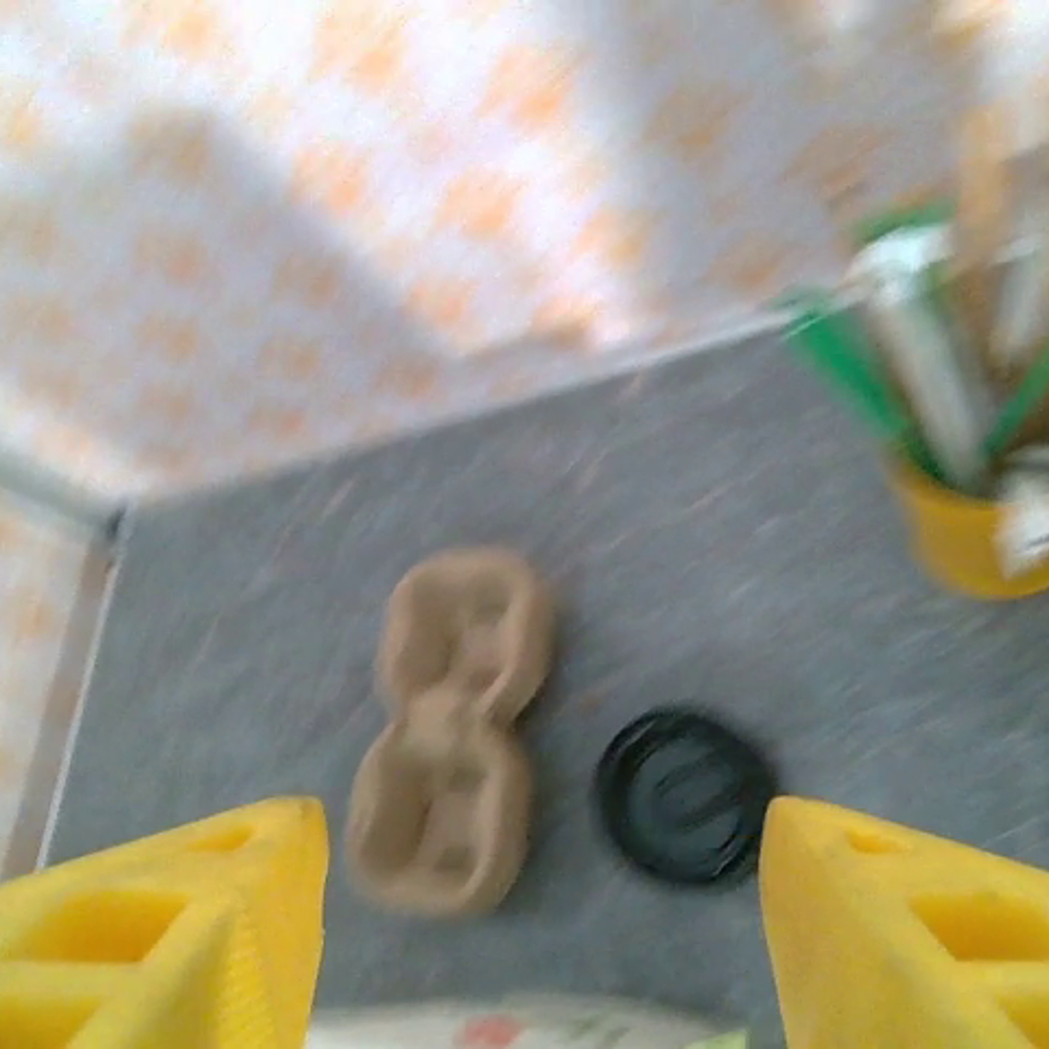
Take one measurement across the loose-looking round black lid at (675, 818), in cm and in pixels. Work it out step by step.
True size ≈ 8.2 cm
Edge pixels: (660, 876), (703, 716)
Size in pixels = √((703 - 660)² + (876 - 716)²) = 166 px
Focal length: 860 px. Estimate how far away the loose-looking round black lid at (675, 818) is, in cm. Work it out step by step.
Distance = focal length × true size / size in pixels = 860 × 8.2 / 166 = 42.5 cm
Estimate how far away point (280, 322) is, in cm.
65.2
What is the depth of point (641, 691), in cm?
53.3
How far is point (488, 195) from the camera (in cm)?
54.3
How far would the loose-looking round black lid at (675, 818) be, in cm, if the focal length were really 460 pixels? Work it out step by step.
Distance = focal length × true size / size in pixels = 460 × 8.2 / 166 = 22.7 cm
